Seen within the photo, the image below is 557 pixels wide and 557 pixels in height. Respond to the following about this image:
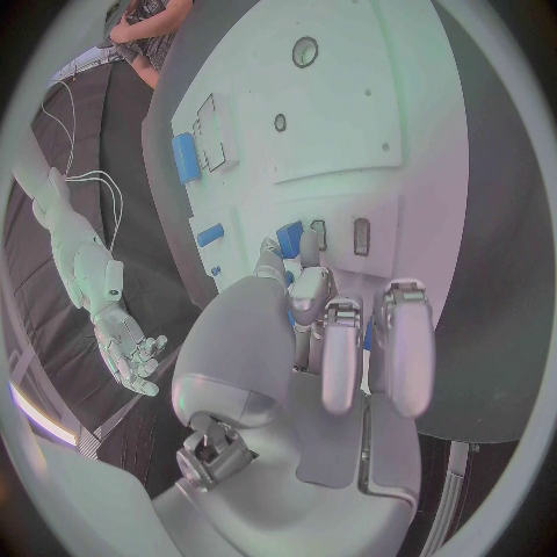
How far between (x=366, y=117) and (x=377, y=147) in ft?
0.059

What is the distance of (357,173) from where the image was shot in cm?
9.8

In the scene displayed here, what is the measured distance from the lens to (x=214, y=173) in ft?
0.638

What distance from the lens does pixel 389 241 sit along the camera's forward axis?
0.099m

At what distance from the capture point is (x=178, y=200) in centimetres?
32.3

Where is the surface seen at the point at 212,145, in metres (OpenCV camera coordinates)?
(-0.080, -0.126, 0.149)

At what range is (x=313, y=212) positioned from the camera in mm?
129

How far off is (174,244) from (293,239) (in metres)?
0.542

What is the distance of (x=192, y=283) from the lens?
1.739 feet

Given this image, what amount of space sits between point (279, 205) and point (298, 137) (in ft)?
0.191

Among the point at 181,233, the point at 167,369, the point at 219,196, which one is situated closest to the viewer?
the point at 219,196

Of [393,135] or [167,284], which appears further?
[167,284]

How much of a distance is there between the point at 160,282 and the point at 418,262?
1.376 m

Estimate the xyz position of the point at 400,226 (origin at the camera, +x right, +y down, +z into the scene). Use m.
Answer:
(0.089, -0.032, 0.094)

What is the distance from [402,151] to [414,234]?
1.90 inches

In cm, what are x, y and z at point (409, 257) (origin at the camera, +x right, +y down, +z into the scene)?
(9.9, -1.4, 9.8)

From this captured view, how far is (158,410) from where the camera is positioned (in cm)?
68.3

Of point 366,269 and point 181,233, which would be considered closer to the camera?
point 366,269

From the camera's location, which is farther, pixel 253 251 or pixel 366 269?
pixel 253 251

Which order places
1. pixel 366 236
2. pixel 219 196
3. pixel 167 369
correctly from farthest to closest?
pixel 167 369
pixel 219 196
pixel 366 236

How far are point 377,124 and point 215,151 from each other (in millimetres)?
164

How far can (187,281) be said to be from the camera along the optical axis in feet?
1.860

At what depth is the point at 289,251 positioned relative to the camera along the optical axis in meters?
0.128
